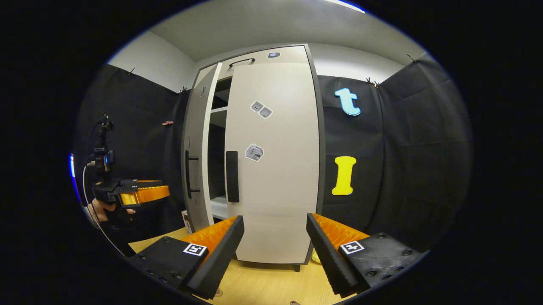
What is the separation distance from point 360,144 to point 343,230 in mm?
974

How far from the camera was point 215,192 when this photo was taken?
2.113ft

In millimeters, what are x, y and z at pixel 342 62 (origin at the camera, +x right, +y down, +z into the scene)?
(745, -1116, 963)

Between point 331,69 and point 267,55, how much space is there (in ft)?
3.206

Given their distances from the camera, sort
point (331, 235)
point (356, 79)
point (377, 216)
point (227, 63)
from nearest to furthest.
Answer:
point (331, 235)
point (227, 63)
point (377, 216)
point (356, 79)

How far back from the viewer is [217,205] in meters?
0.527

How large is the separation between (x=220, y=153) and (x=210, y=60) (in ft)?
5.667

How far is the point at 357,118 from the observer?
0.862 metres

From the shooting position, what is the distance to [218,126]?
680mm

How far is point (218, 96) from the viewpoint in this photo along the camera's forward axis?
622 millimetres

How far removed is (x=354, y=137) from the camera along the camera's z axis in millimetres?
864

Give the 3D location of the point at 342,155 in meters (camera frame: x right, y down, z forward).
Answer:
(0.504, -0.006, 0.888)

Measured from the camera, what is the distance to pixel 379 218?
0.703 metres

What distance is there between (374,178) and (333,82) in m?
0.947

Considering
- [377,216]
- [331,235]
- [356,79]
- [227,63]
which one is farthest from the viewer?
[356,79]

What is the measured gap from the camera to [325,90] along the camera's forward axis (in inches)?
37.32

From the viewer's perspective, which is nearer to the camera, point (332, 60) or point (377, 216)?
point (377, 216)

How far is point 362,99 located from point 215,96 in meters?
1.086

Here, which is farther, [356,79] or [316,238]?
[356,79]

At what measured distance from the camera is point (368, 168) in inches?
32.29

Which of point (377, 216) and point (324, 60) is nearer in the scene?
point (377, 216)

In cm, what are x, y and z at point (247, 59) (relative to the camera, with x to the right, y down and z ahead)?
(-9.9, -44.1, 41.4)

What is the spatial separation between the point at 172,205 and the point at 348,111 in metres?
1.527
